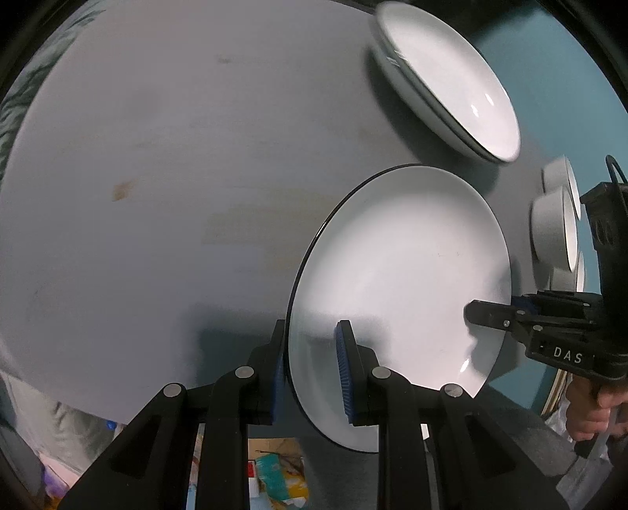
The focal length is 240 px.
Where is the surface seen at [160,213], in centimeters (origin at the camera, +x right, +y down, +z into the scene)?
(-7.6, -2.5, 10.1)

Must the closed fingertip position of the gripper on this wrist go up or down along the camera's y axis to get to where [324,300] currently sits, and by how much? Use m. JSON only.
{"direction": "up", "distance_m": 0.018}

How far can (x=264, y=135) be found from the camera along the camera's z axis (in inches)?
4.49

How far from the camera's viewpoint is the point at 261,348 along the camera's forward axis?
0.293ft

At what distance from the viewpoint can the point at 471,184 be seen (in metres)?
0.15

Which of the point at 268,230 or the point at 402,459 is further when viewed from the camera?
the point at 268,230

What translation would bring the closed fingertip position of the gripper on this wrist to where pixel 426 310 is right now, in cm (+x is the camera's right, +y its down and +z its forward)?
(6.8, -0.7, 0.2)

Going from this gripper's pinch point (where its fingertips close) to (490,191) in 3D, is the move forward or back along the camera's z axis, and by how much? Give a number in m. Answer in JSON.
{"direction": "forward", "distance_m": 0.023}

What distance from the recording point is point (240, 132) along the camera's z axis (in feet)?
0.36

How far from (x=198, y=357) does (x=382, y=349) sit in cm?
9.9

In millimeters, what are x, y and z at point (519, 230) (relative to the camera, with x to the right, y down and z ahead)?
(204, -33, 172)

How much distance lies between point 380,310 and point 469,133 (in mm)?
118

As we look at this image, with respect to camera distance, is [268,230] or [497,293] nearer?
[268,230]

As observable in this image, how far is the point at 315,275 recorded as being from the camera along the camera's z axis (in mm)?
103

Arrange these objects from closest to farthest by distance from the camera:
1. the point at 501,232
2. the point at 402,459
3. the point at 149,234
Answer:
the point at 402,459 → the point at 149,234 → the point at 501,232

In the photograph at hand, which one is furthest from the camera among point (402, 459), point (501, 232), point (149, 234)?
point (501, 232)

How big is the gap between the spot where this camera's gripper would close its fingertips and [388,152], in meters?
0.12

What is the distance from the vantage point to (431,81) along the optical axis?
4.76 inches

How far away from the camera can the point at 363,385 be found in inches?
2.77

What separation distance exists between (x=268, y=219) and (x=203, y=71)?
0.11m

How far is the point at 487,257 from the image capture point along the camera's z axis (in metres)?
0.13

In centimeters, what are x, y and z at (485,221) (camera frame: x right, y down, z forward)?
(10.8, -2.7, 12.2)

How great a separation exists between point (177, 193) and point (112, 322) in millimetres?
78

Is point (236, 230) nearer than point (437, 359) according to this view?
Yes

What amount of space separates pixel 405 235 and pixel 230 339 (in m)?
0.11

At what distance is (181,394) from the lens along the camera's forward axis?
6.1 centimetres

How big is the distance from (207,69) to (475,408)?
20.5 cm
